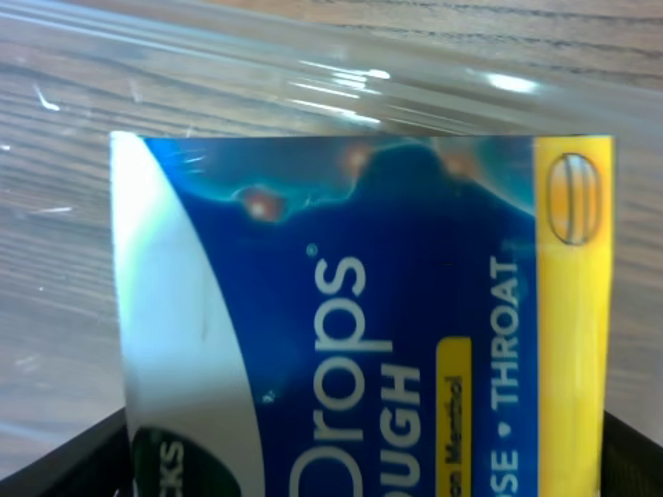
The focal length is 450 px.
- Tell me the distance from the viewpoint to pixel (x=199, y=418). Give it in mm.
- 66 mm from the camera.
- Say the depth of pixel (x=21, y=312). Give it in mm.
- Roughly 221 mm.
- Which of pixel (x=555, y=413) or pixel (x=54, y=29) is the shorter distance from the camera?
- Pixel (x=555, y=413), I think.
